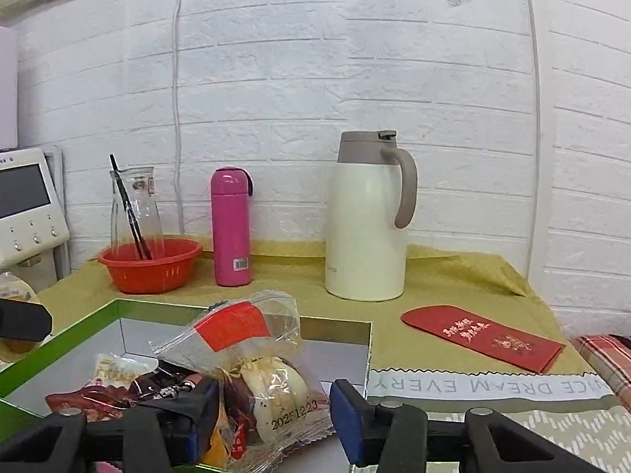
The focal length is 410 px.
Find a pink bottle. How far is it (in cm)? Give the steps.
Pixel: (230, 183)
Opposite edges: (231, 167), (231, 285)
Apparent size = 285 - 167 = 118 px
Real size: about 20.0 cm
Depth = focal length * real size / apparent size = 410 * 20.0 / 118 = 69.5 cm
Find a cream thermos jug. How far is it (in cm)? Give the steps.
Pixel: (371, 205)
Opposite edges: (360, 300), (381, 130)
Apparent size = sqrt((381 - 360)^2 + (300 - 130)^2) = 171 px
Real size: about 26.1 cm
Depth = focal length * real size / apparent size = 410 * 26.1 / 171 = 62.6 cm
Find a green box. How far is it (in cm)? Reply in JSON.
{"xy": [125, 325], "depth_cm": 44.5}
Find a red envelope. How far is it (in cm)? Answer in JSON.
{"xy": [524, 350], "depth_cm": 43.1}
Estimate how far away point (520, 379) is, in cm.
37.7
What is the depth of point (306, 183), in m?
0.719
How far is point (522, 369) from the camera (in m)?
0.395
